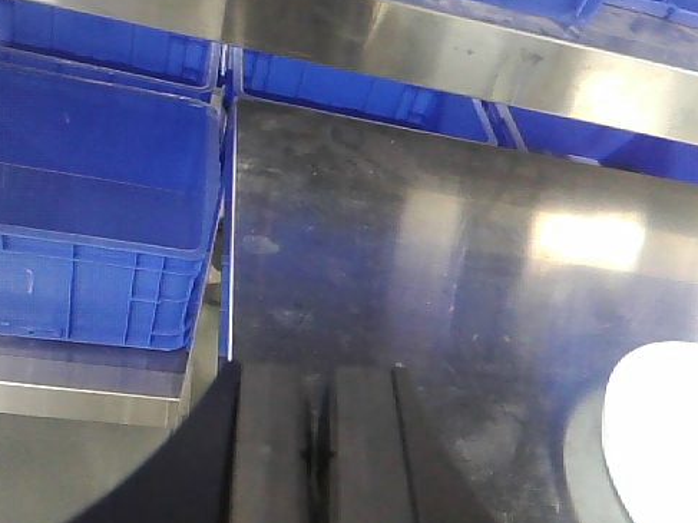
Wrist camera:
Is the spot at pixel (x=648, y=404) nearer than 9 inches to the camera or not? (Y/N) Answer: N
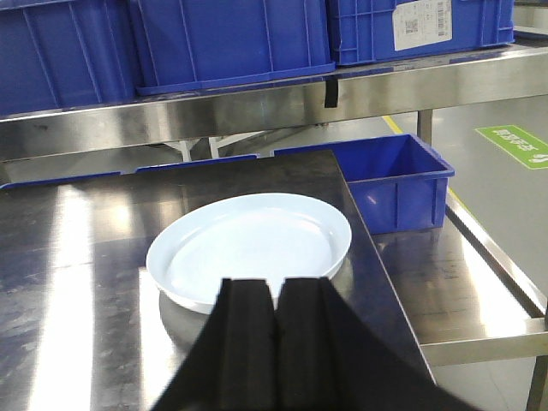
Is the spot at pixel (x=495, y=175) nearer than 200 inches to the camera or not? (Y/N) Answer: Y
